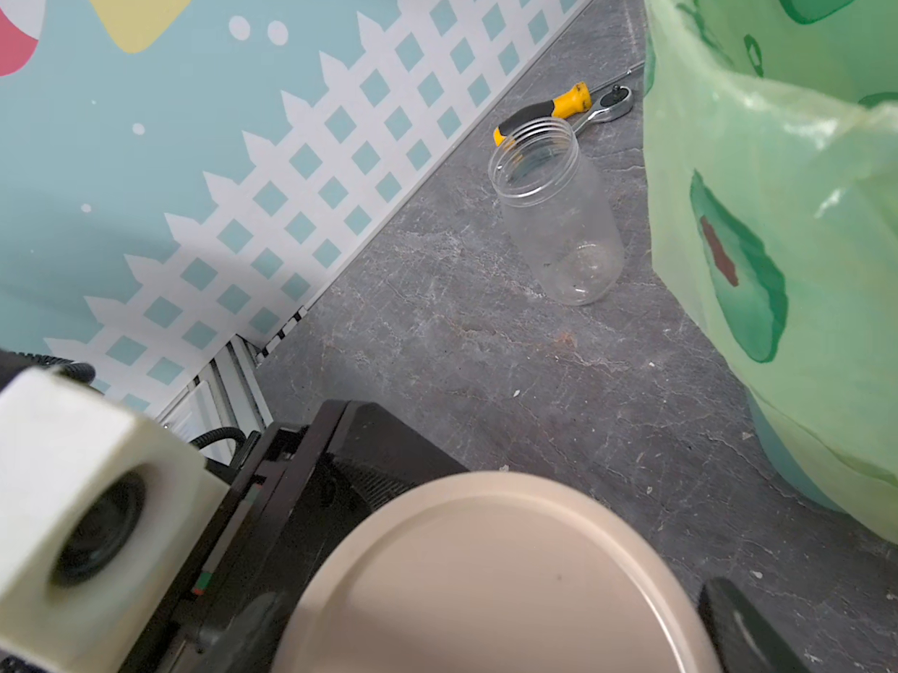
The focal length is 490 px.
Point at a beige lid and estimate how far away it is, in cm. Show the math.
Location: (495, 658)
Endpoints: (283, 638), (707, 638)
Apparent span = 707 - 283 = 424 px
Physical span ≈ 6.9 cm
Distance from the camera = focal length * physical span / apparent span = 490 * 6.9 / 424 = 8.0 cm
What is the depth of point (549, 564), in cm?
8.2
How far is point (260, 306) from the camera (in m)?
0.646
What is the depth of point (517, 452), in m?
0.375
